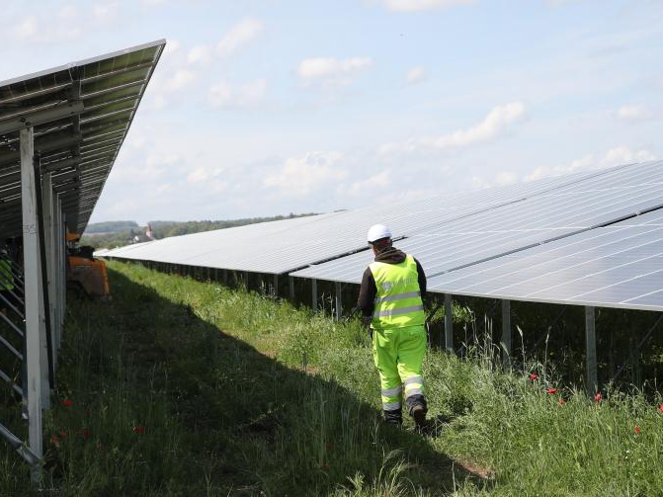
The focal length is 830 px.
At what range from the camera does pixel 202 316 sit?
17.1 m

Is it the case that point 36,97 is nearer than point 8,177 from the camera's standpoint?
Yes

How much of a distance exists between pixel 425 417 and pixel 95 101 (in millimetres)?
4241

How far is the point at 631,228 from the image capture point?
9.55 m

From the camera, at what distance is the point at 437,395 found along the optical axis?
7.99 meters

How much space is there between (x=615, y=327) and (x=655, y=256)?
3.09 meters

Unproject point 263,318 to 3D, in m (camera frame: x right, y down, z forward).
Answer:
(-1.23, 1.28, 15.21)

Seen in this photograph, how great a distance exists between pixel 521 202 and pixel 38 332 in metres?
12.1

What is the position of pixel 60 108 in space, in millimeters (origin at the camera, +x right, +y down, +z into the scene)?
(-2187, -1136, 6870)

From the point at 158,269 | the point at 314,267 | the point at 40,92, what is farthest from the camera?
the point at 158,269

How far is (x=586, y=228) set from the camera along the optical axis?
10.5 meters

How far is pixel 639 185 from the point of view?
46.6 feet

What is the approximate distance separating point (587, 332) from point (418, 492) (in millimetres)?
2564

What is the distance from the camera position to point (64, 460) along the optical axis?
614 cm

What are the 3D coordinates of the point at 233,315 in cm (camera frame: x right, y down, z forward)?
(-192, 132, 1652)

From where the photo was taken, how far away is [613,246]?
28.1 feet

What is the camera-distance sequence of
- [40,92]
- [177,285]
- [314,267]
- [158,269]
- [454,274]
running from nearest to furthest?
1. [40,92]
2. [454,274]
3. [314,267]
4. [177,285]
5. [158,269]

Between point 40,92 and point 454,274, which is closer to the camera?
point 40,92

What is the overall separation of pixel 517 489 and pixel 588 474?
468 mm

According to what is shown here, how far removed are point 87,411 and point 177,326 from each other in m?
7.71

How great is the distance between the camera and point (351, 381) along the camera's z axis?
9.01 m

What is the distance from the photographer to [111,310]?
18.6 m

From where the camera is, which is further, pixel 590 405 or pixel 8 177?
pixel 8 177
